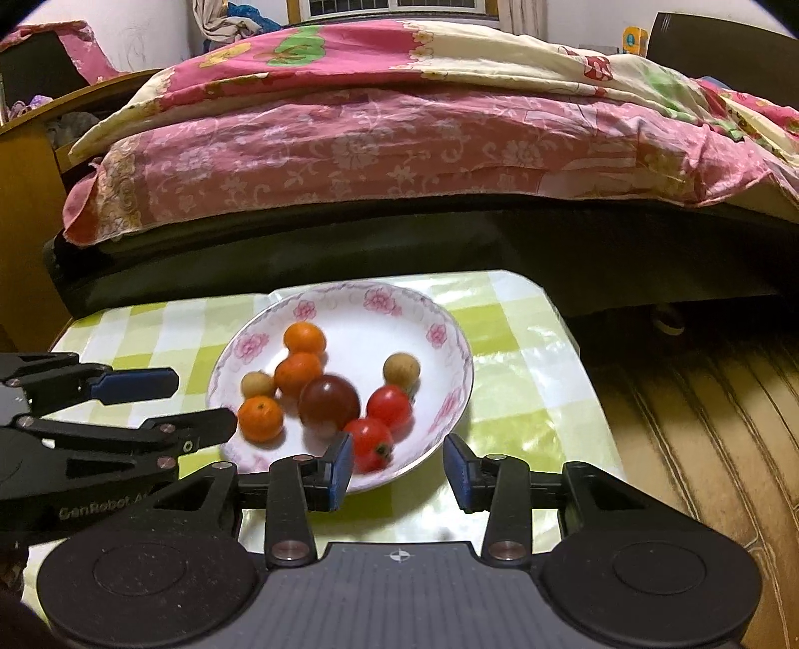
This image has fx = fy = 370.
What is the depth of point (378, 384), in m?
0.255
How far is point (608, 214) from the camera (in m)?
0.347
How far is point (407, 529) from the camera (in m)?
0.191
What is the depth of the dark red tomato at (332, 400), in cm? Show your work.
True size ≈ 3.8 cm
Opposite edges: (302, 423), (353, 386)
Size in pixels = sqrt((353 - 302)^2 + (423 - 386)^2) = 63 px
Depth = focal length * true size / size in pixels = 370 * 3.8 / 63 = 22.3 cm
